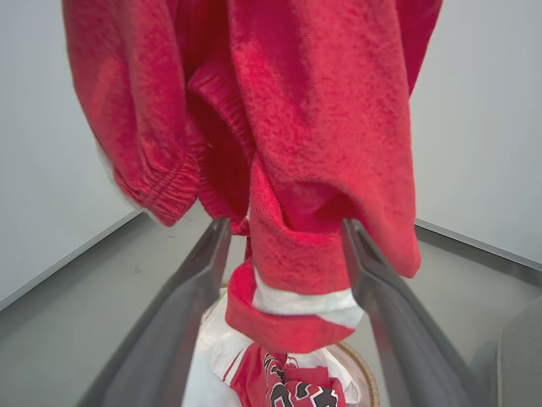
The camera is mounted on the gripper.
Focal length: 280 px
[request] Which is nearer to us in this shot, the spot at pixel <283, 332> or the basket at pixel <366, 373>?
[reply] spot at pixel <283, 332>
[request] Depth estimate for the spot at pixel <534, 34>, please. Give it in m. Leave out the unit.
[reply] 0.387
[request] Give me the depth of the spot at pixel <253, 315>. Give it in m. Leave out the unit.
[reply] 0.146
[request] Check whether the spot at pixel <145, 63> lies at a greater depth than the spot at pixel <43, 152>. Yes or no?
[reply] No
